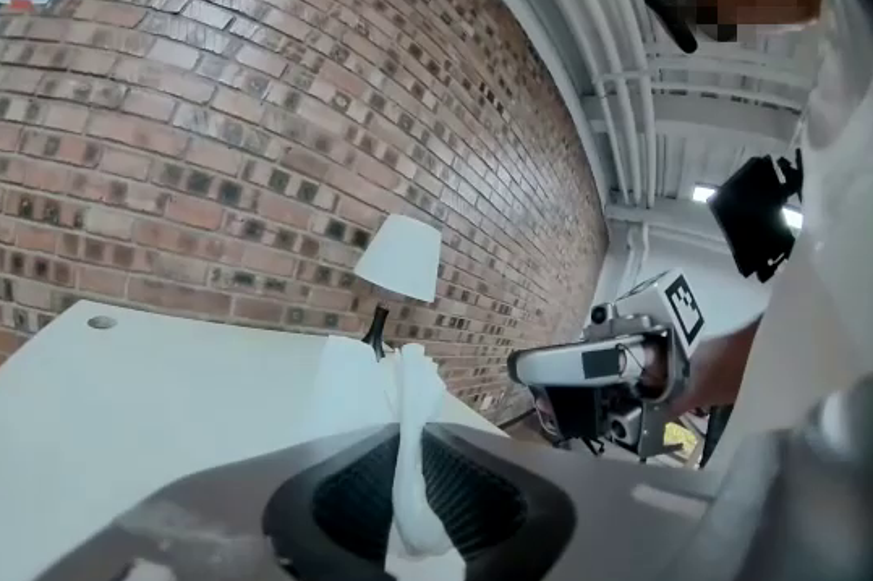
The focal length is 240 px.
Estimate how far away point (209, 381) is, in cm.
30.5
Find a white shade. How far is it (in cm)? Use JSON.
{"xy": [402, 256], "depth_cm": 54.3}
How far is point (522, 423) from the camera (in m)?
2.100
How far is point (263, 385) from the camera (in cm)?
35.4
